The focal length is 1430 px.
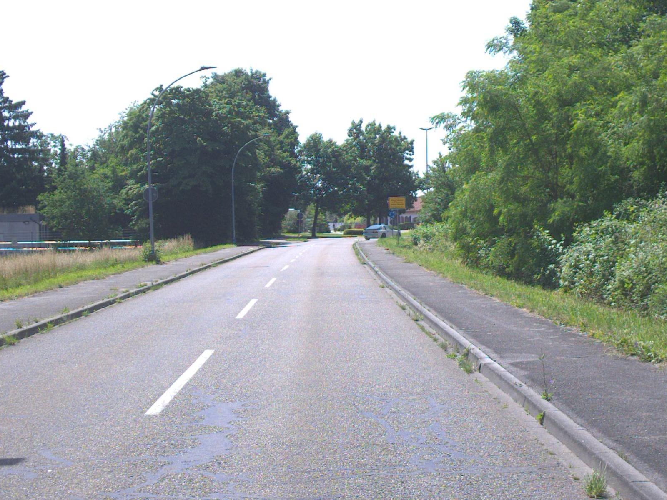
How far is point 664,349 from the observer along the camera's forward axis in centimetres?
1470

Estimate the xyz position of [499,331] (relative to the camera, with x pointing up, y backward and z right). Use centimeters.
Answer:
(-106, -1857, 216)

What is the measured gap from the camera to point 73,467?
8.95 meters

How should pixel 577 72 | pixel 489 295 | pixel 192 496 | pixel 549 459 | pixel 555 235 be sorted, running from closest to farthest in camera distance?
pixel 192 496, pixel 549 459, pixel 489 295, pixel 555 235, pixel 577 72

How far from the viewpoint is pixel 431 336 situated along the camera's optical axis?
1935 cm

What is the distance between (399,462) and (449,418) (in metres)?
2.11

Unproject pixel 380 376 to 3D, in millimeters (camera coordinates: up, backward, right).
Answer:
(-1261, -14276, 469)

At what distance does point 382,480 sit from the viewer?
843 centimetres

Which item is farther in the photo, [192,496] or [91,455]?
[91,455]

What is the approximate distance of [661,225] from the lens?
94.4 feet

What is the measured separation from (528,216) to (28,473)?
2912cm

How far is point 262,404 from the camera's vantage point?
1209 centimetres

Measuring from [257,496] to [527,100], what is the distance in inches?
1155

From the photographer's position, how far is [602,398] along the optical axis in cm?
1160

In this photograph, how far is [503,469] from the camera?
891 cm

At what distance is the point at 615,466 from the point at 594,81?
2799 centimetres

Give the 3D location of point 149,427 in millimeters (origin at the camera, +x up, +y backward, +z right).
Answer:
(-1316, -10664, -1375)

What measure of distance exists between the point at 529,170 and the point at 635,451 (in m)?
27.1

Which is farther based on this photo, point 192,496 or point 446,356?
point 446,356

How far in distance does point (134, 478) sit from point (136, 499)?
25.0 inches

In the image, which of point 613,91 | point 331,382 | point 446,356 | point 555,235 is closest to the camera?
point 331,382

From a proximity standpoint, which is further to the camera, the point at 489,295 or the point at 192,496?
the point at 489,295

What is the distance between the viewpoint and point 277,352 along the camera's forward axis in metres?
17.1
